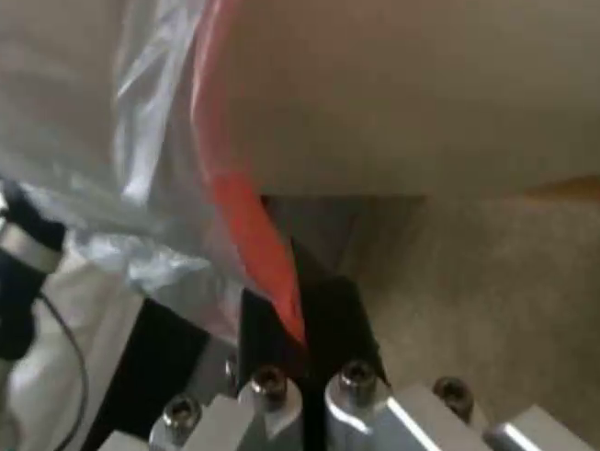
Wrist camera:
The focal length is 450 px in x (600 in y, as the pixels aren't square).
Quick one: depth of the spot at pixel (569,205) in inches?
22.2 in
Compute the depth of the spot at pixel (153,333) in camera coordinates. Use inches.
23.0 in
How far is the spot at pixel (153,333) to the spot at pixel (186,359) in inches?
2.4 in
